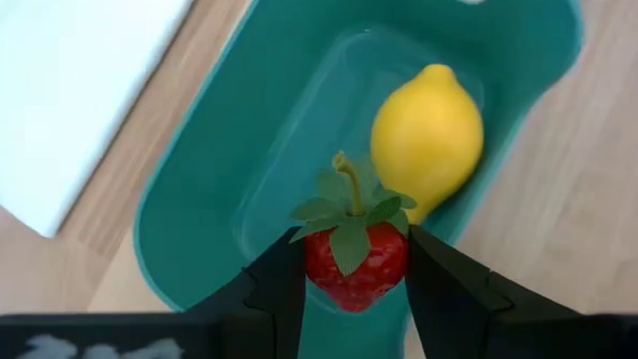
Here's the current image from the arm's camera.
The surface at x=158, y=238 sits 128 mm from the camera.
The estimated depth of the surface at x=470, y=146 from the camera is 126 mm.
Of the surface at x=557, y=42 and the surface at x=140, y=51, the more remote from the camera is the surface at x=140, y=51.
